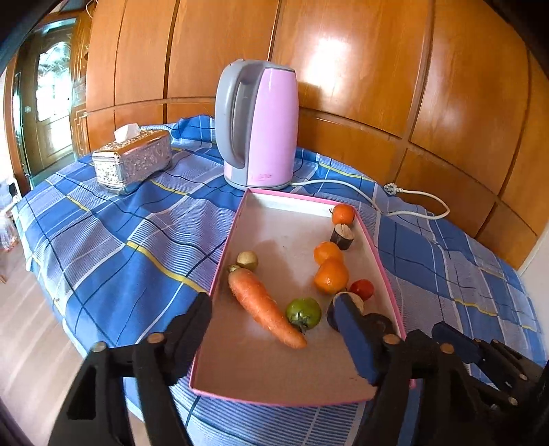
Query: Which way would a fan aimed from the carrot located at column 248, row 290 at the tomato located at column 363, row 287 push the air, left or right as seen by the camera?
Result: right
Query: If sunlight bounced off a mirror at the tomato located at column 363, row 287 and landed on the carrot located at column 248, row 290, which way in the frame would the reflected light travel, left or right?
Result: left
